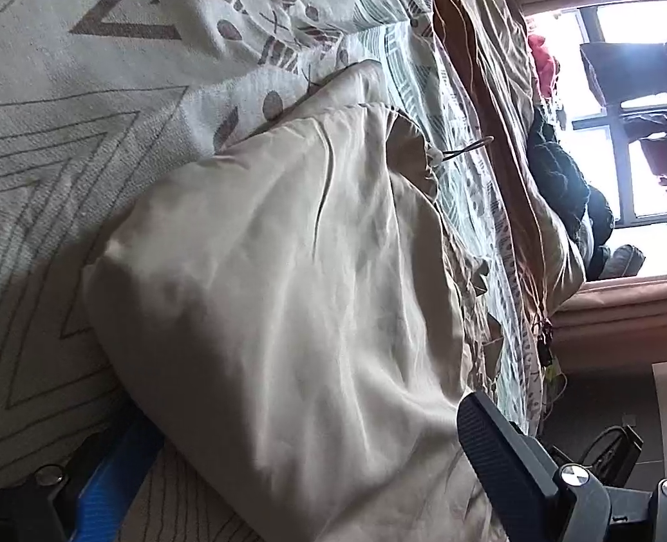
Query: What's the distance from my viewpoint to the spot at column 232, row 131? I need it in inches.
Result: It's roughly 5.6 in from the lens.
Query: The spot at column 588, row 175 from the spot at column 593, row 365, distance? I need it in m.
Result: It's about 1.227 m.
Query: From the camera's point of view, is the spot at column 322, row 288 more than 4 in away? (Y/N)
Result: Y
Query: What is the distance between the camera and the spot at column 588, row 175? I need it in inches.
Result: 85.6 in, roughly.
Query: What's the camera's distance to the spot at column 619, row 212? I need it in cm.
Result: It's about 221.7 cm away.
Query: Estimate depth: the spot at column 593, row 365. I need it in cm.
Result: It's roughly 180.3 cm from the lens.
